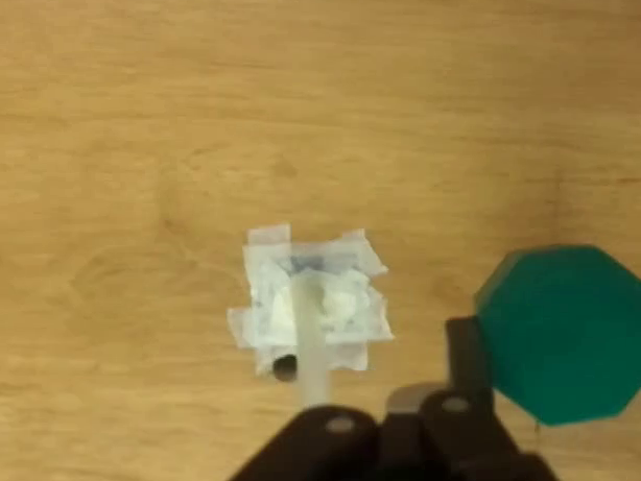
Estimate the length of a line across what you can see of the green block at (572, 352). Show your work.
Actual size ≈ 3.9 cm
Endpoints: (557, 247), (582, 420)
Size in the image = √((582 − 557)² + (420 − 247)²) = 175 px
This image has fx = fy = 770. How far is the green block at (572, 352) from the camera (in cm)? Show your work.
Depth = focal length × actual size ÷ size in the image = 770 × 3.9 ÷ 175 = 17.2 cm
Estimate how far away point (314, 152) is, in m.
0.227
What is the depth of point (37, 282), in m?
0.230
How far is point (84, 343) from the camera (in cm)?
23.3
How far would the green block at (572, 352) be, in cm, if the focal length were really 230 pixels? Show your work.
Depth = focal length × actual size ÷ size in the image = 230 × 3.9 ÷ 175 = 5.1 cm
